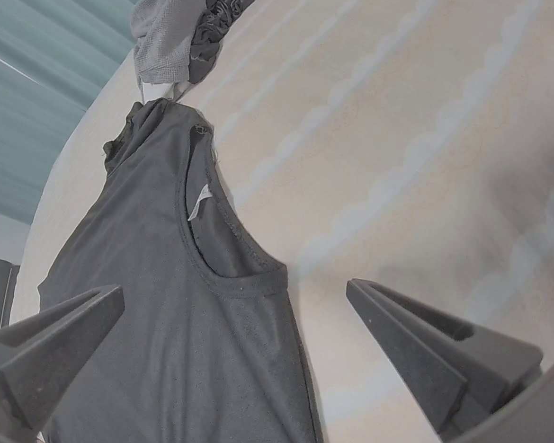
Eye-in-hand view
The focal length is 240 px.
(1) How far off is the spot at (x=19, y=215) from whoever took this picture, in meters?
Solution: 1.646 meters
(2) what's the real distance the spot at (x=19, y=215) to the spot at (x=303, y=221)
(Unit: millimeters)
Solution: 2947 millimeters
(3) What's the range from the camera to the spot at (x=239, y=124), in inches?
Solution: 8.7 inches
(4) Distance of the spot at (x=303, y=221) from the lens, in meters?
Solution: 0.161 meters
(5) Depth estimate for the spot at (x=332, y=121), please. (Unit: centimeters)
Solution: 16.7 centimeters
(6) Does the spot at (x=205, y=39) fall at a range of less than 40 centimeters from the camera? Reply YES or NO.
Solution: YES
